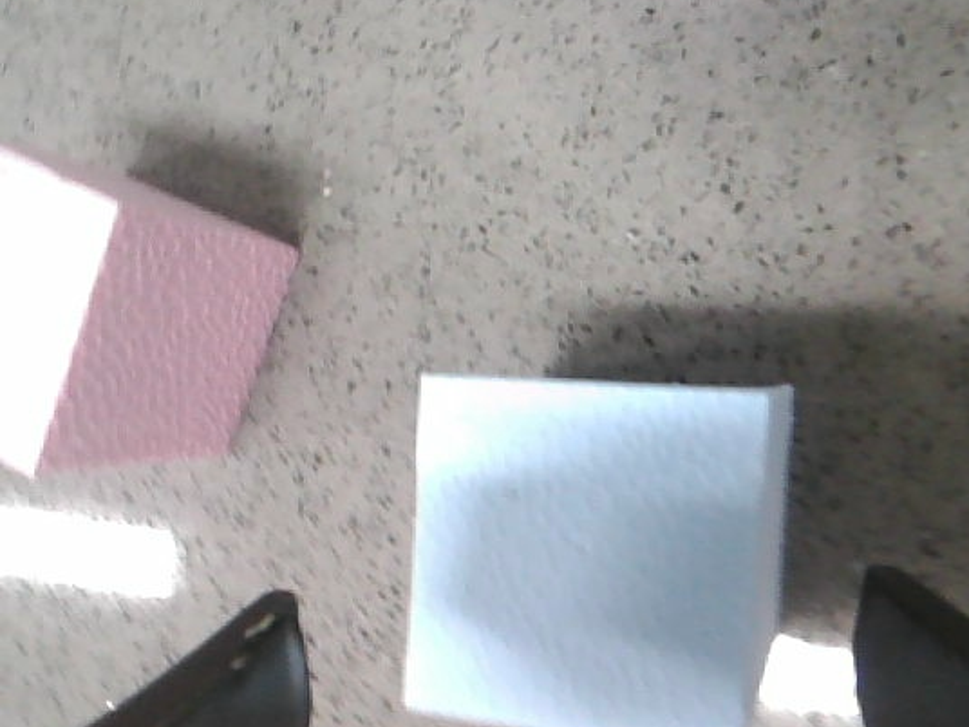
The approach-axis offset between the TCP and the block at x=601, y=523 is 0.029 m.
